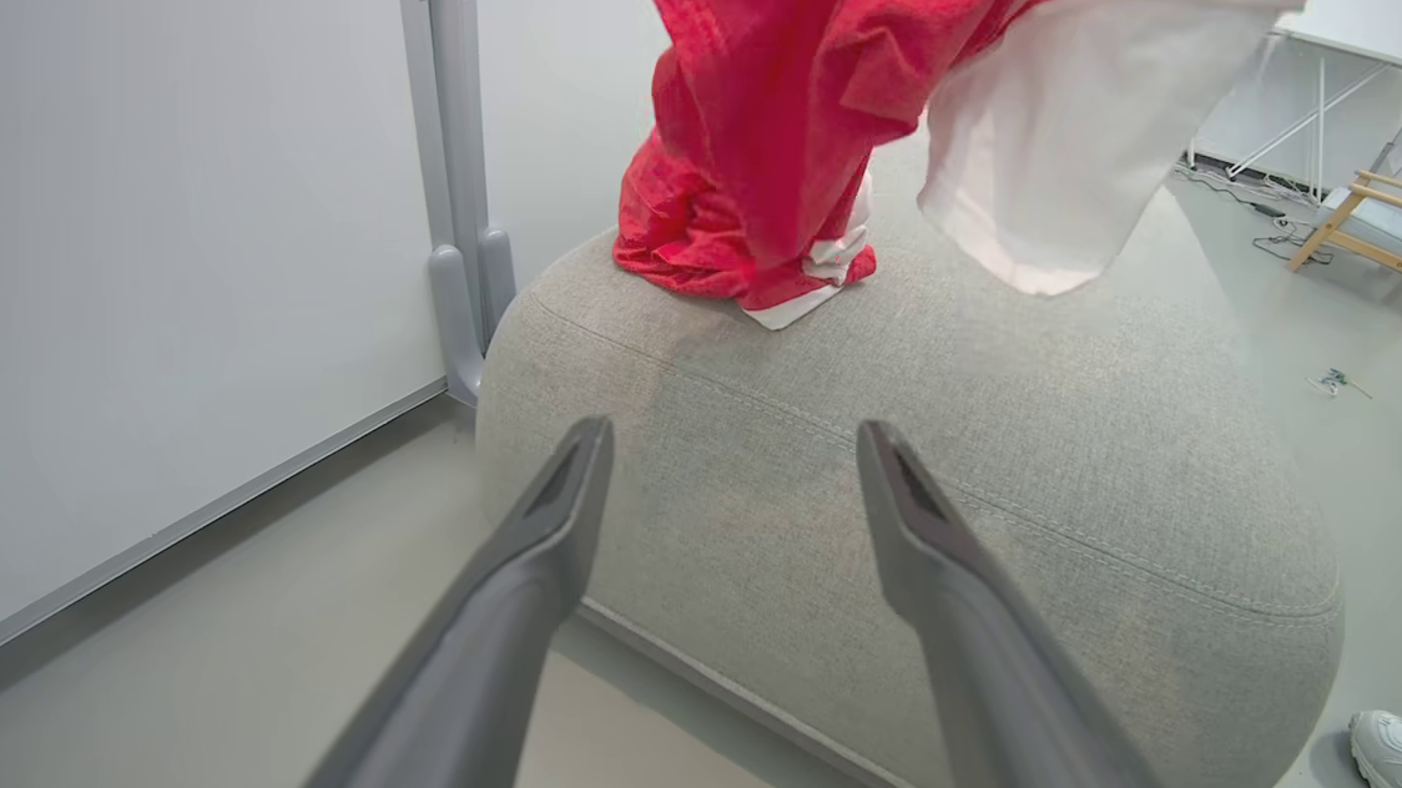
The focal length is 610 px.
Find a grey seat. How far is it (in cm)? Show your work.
Pixel: (1073, 404)
Edge pixels: (483, 386), (1332, 560)
Apparent size = √((1332 - 483)² + (560 - 386)²) = 867 px
Actual size ≈ 51.6 cm
Depth = focal length · actual size / apparent size = 610 · 51.6 / 867 = 36.3 cm
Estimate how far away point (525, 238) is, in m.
0.750
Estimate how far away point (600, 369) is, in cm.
37.7
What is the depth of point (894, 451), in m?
0.097
